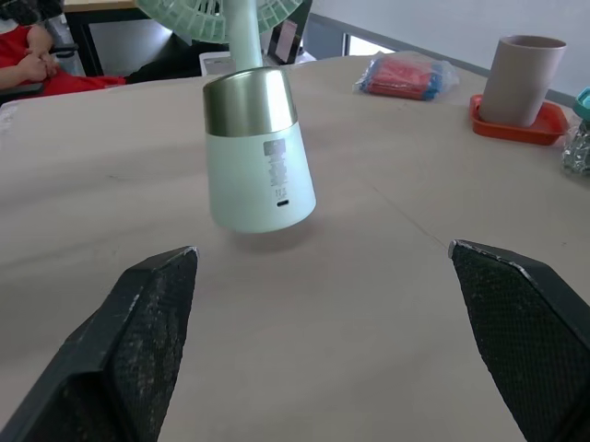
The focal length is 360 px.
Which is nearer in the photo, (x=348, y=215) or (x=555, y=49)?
(x=348, y=215)

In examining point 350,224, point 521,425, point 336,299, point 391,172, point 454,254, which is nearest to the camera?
point 521,425

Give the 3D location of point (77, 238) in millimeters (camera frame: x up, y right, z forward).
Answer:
(-15, -182, 299)

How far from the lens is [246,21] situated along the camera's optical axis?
231 millimetres

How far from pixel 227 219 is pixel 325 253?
0.08m

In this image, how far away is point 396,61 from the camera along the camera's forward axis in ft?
2.03

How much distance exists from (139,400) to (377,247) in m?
0.24

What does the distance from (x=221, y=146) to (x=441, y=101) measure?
0.42 meters

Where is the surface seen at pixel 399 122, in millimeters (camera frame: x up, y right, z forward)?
(129, 137, 481)

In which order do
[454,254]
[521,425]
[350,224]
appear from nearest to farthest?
[521,425] < [454,254] < [350,224]

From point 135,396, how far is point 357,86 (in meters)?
0.59

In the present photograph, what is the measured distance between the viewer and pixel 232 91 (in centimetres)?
23.8

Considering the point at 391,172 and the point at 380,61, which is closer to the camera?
the point at 391,172

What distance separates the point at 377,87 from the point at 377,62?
0.08 meters

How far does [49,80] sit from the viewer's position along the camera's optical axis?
114.8cm

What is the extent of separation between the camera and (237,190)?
26.1cm

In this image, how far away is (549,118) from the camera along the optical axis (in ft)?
1.51

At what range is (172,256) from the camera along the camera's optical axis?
86 millimetres

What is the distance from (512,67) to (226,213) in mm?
381

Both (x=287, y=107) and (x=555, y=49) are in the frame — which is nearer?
(x=287, y=107)

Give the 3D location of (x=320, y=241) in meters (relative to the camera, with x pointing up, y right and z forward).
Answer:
(-0.017, 0.019, 0.291)

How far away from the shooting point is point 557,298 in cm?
6.5

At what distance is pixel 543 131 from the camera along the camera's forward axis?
0.44 m
